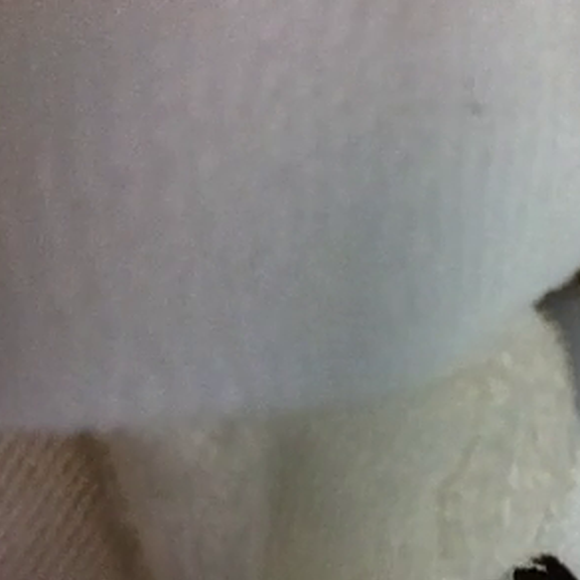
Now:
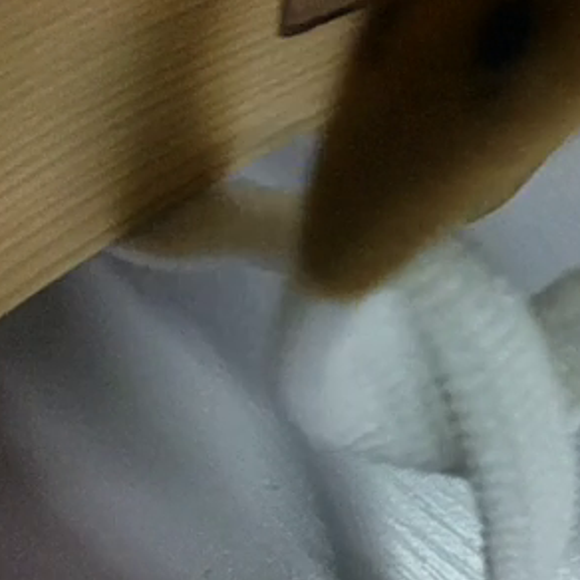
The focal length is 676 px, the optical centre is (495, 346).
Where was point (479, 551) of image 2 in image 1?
hidden
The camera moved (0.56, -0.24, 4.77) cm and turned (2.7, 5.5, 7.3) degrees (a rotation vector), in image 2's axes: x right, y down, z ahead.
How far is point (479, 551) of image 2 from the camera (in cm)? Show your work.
In image 1: hidden, so can't triangulate
Depth ≈ 11.3 cm
